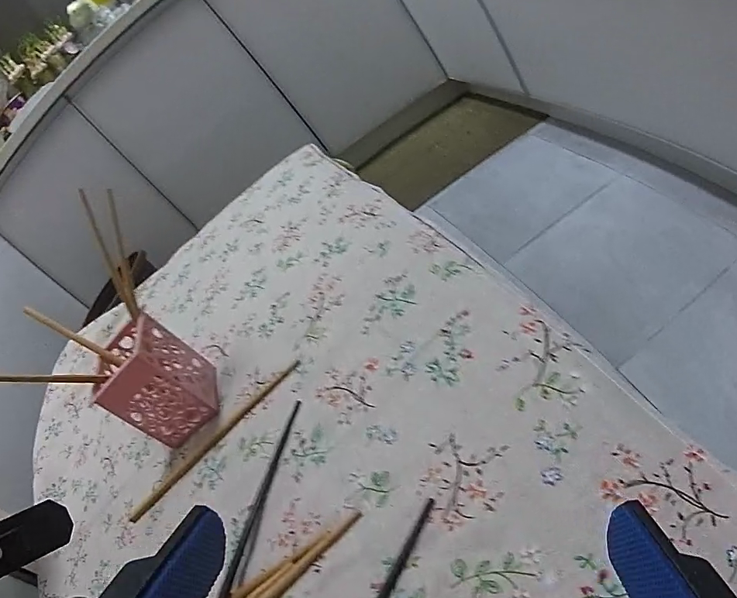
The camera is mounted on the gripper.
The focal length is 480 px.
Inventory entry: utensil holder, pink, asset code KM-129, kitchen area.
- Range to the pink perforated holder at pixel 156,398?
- 37.1 cm.
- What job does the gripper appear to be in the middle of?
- Putting chopsticks into a holder
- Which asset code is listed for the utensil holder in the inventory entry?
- The asset code listed is KM-129.
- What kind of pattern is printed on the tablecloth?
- Small floral sprigs
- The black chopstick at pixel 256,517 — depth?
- 29.1 cm.
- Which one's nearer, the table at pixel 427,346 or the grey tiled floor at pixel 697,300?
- The table.
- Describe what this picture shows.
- A table with a patterned cloth holds a pink perforated container with wooden sticks in it, and more light and dark sticks lie loose nearby, with a tiled floor beyond.
